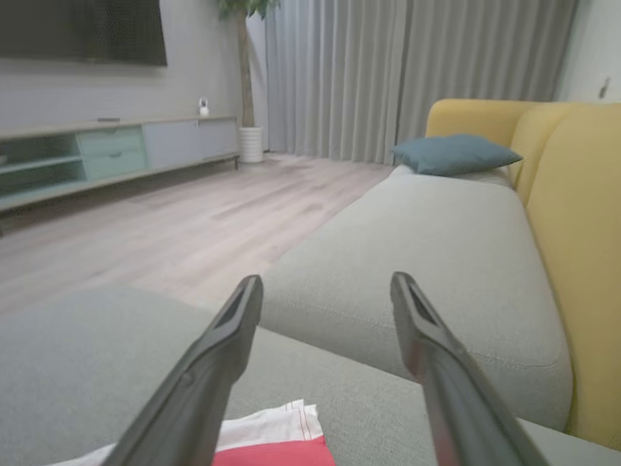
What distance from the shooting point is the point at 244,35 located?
10.937 ft

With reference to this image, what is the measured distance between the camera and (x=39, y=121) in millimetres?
2010

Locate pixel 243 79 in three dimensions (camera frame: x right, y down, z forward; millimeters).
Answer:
(-688, -1583, 3443)

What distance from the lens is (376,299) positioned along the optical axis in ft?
1.763

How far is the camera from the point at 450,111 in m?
2.500

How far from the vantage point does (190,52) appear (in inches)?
115.84

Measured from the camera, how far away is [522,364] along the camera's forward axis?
0.424 metres

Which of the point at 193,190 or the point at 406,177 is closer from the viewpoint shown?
the point at 406,177

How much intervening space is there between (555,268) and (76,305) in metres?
0.919

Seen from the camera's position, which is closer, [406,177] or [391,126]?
[406,177]

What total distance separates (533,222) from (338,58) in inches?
126.18

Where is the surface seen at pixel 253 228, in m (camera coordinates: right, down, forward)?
(-0.315, -0.021, 1.805)

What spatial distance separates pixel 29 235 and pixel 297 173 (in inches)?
81.47

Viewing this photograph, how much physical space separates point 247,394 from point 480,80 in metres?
3.618

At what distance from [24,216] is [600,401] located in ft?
8.826

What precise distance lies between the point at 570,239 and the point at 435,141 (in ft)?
3.712

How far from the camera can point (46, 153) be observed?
6.131 ft

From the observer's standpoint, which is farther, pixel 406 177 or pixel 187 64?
pixel 187 64

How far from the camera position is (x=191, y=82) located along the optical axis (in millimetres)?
3012

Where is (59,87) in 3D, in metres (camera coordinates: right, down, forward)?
(-1.583, -0.915, 2.085)

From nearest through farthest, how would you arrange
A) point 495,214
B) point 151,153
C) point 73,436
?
point 73,436, point 495,214, point 151,153

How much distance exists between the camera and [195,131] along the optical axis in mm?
2737

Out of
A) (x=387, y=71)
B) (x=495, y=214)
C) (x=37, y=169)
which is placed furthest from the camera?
(x=387, y=71)
